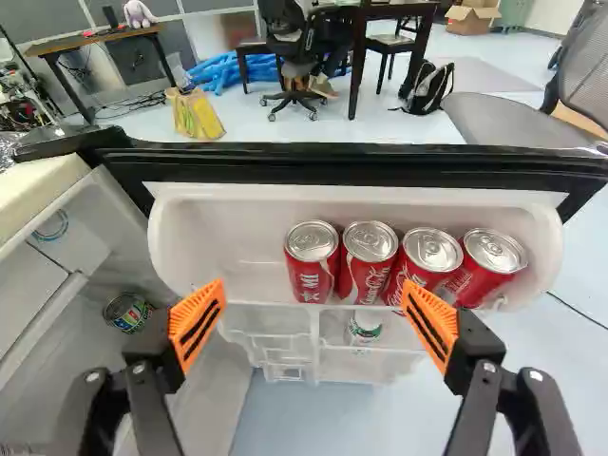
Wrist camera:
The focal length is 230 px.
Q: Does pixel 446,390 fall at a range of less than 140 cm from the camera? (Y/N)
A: Y.
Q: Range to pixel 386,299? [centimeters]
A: Approx. 26.8 cm.
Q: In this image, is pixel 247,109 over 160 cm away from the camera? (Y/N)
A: Y.
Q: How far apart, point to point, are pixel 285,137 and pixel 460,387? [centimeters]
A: Approx. 205.6 cm.
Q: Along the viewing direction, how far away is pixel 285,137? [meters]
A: Approx. 1.925 m.
